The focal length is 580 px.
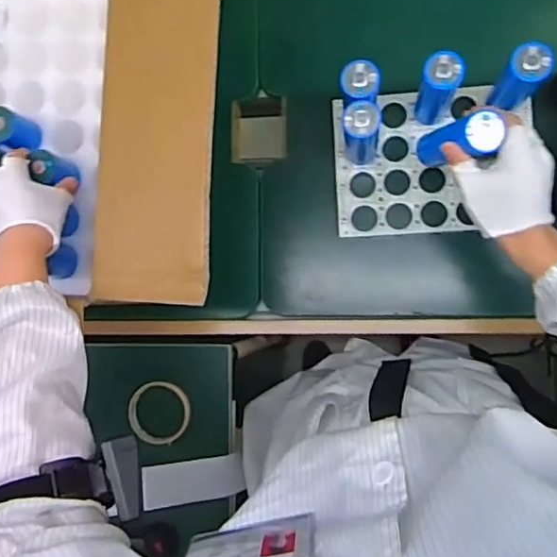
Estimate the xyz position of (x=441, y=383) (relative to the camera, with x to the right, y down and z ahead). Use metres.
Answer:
(0.164, 0.106, 0.588)

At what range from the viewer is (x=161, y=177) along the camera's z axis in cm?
50.3

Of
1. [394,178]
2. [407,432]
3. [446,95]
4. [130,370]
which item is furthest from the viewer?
[130,370]

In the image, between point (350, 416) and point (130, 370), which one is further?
point (130, 370)

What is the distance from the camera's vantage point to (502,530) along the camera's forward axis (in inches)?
12.13

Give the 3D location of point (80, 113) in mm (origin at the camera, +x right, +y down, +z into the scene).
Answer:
(-237, -197, 696)

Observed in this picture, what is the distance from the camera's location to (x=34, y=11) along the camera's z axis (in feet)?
2.298

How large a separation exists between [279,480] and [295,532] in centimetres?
6.0

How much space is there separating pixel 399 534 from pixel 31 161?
516mm

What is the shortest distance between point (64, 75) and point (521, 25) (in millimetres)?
614

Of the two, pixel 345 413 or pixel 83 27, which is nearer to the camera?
pixel 345 413

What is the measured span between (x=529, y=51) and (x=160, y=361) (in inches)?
23.44

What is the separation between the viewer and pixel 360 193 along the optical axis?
0.747m

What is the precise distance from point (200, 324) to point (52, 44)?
465mm

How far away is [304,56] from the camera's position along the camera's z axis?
763mm

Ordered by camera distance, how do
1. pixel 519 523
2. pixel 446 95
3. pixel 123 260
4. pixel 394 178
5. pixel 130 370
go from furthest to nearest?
pixel 130 370
pixel 394 178
pixel 446 95
pixel 123 260
pixel 519 523

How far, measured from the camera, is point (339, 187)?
74.0 cm

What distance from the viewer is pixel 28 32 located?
2.304 ft

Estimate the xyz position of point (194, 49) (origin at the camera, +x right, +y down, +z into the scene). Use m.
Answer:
(-0.072, -0.194, 0.495)

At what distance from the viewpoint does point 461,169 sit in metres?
0.565

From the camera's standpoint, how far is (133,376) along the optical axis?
83.1cm

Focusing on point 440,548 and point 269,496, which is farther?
point 269,496

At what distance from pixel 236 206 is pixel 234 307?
0.458 feet
